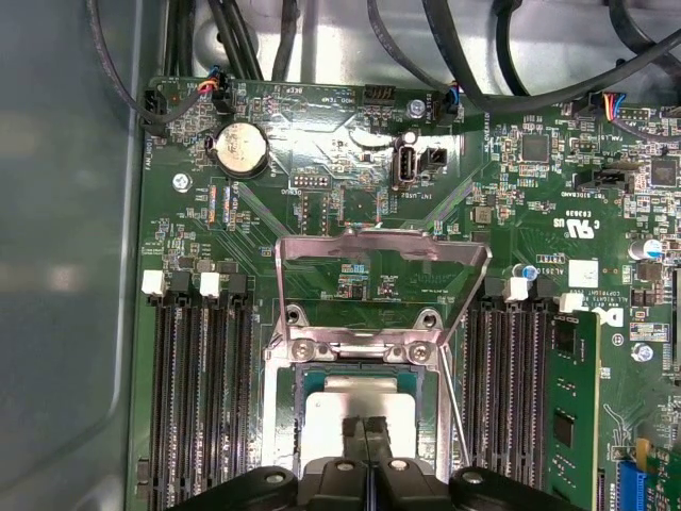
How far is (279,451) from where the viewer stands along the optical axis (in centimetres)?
16.7

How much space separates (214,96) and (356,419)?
133mm

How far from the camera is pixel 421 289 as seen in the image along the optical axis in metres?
0.174

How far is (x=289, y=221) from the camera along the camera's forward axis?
17.3cm

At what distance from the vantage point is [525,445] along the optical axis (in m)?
0.170

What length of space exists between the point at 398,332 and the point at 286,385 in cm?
4.9

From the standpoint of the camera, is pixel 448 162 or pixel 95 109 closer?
pixel 95 109

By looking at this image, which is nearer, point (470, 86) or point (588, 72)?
point (470, 86)

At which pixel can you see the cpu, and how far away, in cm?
(329, 400), 16.2 cm

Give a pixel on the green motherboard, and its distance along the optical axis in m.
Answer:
[351, 193], 0.174 m

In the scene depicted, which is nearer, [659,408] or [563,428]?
[563,428]

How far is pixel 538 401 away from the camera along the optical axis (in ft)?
0.556

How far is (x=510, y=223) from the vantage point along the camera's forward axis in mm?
177

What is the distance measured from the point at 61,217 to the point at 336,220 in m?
0.095

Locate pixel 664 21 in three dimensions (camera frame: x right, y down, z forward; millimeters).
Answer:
(155, -113, 199)

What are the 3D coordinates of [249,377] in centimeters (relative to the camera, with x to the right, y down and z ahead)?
(-3.5, 4.7, 16.7)

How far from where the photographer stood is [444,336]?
0.156 m

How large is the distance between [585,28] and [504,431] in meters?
0.186

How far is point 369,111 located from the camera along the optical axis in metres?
0.176
